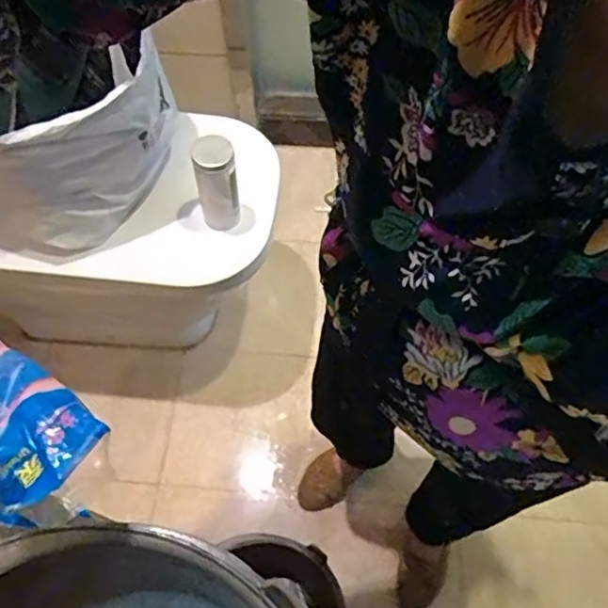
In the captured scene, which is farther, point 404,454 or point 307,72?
point 307,72

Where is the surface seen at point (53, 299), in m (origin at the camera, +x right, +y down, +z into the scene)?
(-0.492, -0.008, 1.143)

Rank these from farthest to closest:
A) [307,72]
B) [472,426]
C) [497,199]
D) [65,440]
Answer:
1. [307,72]
2. [65,440]
3. [472,426]
4. [497,199]

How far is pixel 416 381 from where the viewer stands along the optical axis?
0.394 meters

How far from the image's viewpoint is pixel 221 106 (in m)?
1.410

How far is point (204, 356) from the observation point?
52.70 inches

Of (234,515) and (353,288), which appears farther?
(234,515)

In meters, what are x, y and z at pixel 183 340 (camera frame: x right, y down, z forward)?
(-0.275, 0.082, 1.325)

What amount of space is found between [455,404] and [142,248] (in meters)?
0.651

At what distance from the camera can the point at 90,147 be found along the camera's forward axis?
2.509ft

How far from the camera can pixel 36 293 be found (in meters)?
1.110

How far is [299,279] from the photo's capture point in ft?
4.604

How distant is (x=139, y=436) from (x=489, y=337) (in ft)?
3.731

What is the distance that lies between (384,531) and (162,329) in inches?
24.05

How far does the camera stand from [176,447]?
47.13 inches

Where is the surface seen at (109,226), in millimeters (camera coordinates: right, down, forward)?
(-303, -121, 907)

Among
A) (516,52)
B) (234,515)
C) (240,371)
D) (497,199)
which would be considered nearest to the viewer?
(516,52)

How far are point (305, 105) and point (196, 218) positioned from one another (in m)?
0.718

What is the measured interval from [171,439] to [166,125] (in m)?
0.647

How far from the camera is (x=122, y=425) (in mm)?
1297

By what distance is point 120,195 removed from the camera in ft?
2.884

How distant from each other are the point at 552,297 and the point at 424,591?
38.26 inches

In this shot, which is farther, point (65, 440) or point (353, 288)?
point (65, 440)
